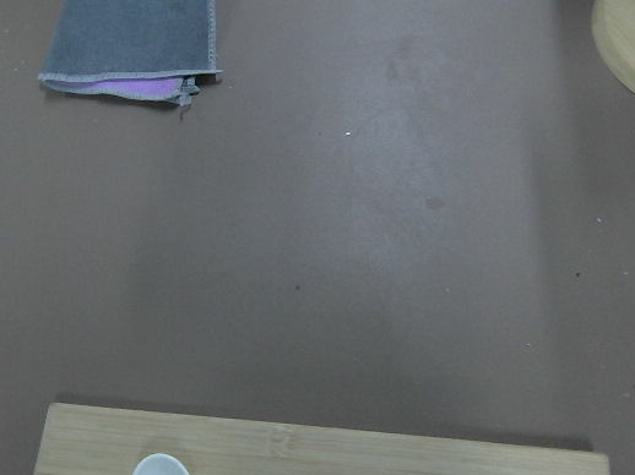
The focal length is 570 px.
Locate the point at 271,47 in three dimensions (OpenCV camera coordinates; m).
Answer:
(-0.036, -0.149, 0.447)

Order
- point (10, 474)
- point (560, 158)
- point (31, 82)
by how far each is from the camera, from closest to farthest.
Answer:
1. point (10, 474)
2. point (560, 158)
3. point (31, 82)

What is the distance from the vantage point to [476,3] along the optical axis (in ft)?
1.509

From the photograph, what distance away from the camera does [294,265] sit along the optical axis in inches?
15.11

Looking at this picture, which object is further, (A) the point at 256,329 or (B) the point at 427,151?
(B) the point at 427,151

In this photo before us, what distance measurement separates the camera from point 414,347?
14.30 inches

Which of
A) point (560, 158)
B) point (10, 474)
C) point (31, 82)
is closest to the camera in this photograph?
point (10, 474)

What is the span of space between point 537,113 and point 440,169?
0.283ft

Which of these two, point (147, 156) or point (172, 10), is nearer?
point (147, 156)

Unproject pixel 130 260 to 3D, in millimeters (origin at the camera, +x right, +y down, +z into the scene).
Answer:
(-129, 16, 385)

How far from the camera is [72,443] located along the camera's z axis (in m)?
0.327

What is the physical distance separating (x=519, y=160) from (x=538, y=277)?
0.087 meters

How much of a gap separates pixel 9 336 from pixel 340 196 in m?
0.242

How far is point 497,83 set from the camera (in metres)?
0.433

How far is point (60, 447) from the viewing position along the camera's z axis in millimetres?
326

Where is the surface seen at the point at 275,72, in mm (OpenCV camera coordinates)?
(-33, -127, 438)

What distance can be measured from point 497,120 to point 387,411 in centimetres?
22.5

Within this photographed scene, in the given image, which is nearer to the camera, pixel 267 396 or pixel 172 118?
pixel 267 396

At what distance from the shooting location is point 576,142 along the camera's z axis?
41.5cm

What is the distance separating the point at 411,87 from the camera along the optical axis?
1.420 feet

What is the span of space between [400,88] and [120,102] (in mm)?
212

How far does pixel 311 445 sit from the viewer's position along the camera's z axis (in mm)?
326

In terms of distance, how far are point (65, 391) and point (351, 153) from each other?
25.1 centimetres
